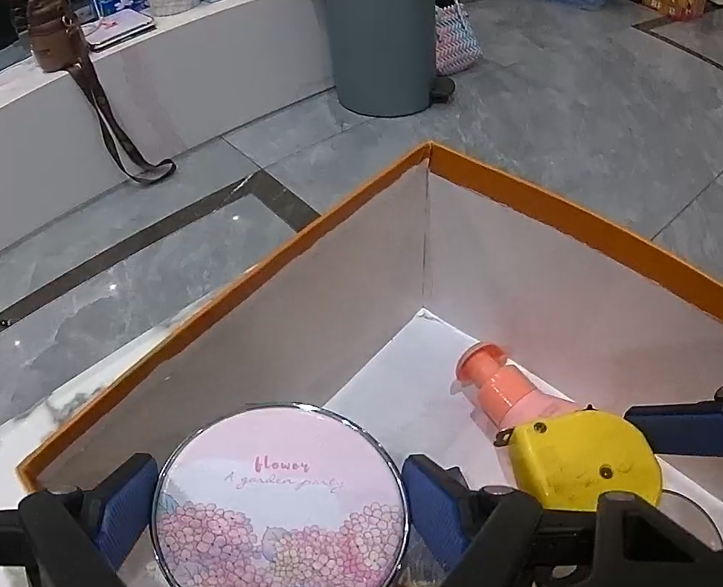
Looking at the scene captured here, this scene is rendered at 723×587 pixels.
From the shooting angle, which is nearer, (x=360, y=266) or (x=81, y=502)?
(x=81, y=502)

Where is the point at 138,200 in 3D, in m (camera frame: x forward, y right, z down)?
(1.108, -0.469, -0.206)

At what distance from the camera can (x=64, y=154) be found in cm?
101.4

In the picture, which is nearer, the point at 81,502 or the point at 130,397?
the point at 81,502

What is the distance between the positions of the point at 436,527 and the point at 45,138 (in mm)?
1132

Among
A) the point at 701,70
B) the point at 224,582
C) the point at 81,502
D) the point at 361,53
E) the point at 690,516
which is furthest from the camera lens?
the point at 701,70

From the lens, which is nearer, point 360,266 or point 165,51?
point 360,266

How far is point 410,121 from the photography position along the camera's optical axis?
1247mm

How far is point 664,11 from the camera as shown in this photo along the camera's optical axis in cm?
188.2

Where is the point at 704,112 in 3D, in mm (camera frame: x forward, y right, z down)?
(1310, 994, -525)

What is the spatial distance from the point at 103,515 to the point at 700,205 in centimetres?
124.9

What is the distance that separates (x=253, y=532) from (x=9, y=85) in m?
1.195

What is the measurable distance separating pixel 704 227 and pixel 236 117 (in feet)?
3.511

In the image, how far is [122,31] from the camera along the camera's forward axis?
1017 mm

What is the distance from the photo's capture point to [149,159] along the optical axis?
115.8 cm

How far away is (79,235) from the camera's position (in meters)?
1.045

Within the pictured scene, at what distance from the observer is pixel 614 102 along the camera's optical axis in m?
1.320

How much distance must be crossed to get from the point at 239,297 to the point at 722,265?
1.042 meters

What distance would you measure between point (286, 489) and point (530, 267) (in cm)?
16.6

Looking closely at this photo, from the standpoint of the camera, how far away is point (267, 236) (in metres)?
0.998

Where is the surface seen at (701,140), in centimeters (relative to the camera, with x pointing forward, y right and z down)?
(120.6, 89.0, -40.5)

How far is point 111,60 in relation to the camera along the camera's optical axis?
3.195 feet

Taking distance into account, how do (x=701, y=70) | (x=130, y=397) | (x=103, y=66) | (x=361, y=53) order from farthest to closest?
(x=701, y=70) → (x=361, y=53) → (x=103, y=66) → (x=130, y=397)
